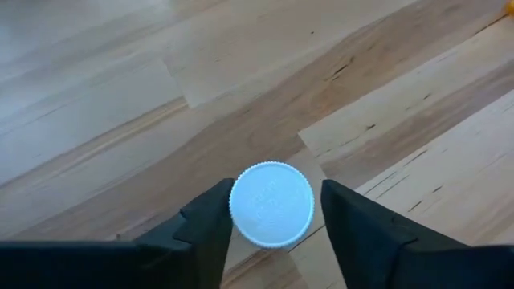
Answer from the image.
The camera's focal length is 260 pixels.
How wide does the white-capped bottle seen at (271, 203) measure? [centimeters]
Close to 2.6 centimeters.
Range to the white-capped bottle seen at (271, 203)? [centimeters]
Roughly 8.1 centimeters from the viewpoint.
